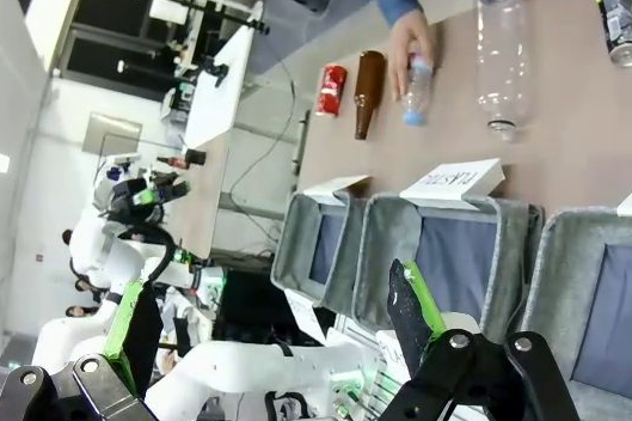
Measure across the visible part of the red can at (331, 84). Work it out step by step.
Physical size: about 12.4 cm
Edge pixels: (326, 113), (336, 65)
Size in pixels = sqrt((336 - 326)^2 + (113 - 65)^2) = 49 px
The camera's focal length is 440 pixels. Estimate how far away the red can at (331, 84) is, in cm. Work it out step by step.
Depth = focal length * physical size / size in pixels = 440 * 12.4 / 49 = 111.3 cm
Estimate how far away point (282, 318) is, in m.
2.073
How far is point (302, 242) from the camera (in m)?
1.022
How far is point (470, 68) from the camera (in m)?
0.657
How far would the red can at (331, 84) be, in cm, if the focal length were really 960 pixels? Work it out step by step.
Depth = focal length * physical size / size in pixels = 960 * 12.4 / 49 = 242.9 cm
